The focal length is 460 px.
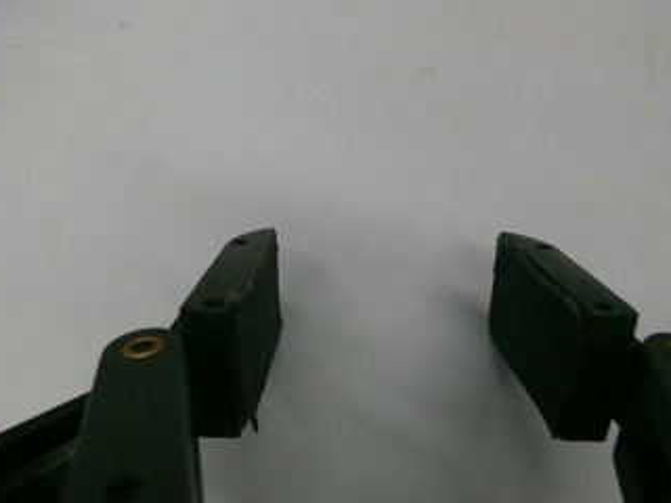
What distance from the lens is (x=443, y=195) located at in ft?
0.42

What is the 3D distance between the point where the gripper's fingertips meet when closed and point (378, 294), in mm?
5

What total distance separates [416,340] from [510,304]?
0.03 metres

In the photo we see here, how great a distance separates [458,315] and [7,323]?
0.11 metres

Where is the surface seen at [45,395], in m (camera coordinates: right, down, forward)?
(-0.063, 0.032, 0.101)

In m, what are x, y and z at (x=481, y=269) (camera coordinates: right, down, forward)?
(0.038, 0.005, 0.117)

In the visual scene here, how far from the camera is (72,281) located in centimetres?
11.5

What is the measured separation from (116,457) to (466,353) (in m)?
0.08

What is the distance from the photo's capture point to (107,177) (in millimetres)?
132

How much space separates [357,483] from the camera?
9.2 centimetres

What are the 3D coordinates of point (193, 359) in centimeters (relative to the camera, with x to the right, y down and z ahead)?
(-2.0, 1.6, 6.6)

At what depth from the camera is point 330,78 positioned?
0.501ft

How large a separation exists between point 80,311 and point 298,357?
0.177 feet

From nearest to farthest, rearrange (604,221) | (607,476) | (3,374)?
(607,476)
(3,374)
(604,221)

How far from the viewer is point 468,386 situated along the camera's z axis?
10.2cm

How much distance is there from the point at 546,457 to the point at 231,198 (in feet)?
0.33

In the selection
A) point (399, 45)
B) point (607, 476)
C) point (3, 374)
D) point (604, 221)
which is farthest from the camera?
point (399, 45)

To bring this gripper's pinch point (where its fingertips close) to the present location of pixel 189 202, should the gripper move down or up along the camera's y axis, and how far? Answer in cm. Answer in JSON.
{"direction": "up", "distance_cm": 2.0}

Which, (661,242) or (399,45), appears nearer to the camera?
(661,242)

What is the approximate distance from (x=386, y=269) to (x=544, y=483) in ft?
0.19

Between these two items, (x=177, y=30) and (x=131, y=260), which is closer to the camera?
(x=131, y=260)

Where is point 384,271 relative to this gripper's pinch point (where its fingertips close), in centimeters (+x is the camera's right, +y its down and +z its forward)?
(0.0, -0.1, 0.4)

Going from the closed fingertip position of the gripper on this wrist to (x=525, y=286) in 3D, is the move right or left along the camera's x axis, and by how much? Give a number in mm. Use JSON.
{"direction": "right", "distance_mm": 21}

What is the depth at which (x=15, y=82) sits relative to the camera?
15.2cm

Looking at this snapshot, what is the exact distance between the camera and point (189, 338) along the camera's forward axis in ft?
0.21

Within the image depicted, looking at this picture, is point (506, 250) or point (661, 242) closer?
point (506, 250)

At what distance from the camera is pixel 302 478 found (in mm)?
93
